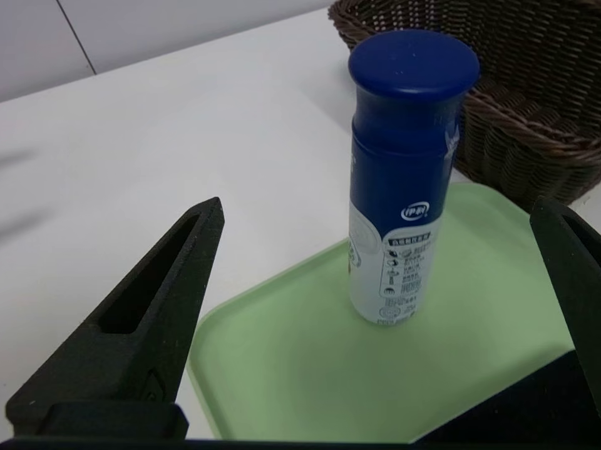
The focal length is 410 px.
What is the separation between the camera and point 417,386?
0.789 ft

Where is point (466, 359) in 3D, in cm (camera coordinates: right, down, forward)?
(10.5, 8.6, 24.7)

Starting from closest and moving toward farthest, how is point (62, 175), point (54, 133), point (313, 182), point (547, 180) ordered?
point (547, 180) → point (313, 182) → point (62, 175) → point (54, 133)

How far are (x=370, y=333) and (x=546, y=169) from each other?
0.539 feet

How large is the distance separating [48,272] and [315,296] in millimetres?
210

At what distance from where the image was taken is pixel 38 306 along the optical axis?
313mm

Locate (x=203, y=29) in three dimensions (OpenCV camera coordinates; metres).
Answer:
(-0.136, -0.279, 0.593)

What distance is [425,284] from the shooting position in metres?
0.243

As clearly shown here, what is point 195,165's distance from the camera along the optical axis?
1.327 feet

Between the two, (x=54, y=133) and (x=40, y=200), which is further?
(x=54, y=133)

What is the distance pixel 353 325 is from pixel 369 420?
0.203 feet

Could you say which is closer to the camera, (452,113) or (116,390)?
(116,390)

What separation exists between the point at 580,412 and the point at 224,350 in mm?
208

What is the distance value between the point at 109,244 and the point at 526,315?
0.323 meters

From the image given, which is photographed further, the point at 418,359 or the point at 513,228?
the point at 513,228

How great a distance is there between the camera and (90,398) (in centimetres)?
6.3

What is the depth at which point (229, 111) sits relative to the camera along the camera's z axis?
46.4cm

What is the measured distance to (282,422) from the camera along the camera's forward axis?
0.777ft

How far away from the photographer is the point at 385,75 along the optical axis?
0.464 feet

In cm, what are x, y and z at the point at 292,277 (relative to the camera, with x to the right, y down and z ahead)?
(-0.5, 3.9, 30.4)

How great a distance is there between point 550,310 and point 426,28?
1.137ft

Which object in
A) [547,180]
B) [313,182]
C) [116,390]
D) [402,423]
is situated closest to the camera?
[116,390]

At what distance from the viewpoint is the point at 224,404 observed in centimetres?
24.8
